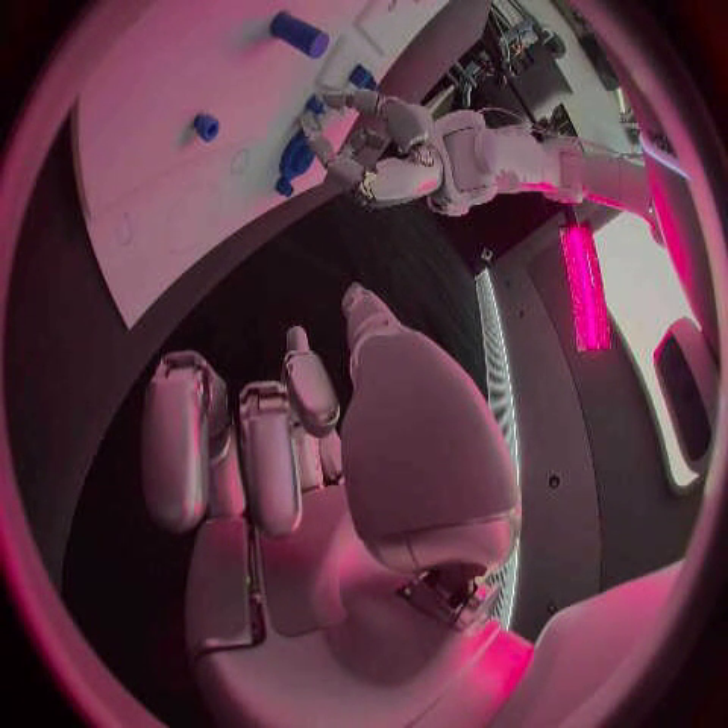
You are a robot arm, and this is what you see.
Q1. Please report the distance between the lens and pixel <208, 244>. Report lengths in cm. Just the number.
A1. 17.9

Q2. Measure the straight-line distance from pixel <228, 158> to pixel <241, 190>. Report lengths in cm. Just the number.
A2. 5.5

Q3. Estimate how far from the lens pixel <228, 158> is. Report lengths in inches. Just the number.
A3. 4.8

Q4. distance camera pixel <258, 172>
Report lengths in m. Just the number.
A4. 0.174

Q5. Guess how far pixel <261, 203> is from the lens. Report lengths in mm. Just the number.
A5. 226

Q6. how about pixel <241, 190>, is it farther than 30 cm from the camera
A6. no

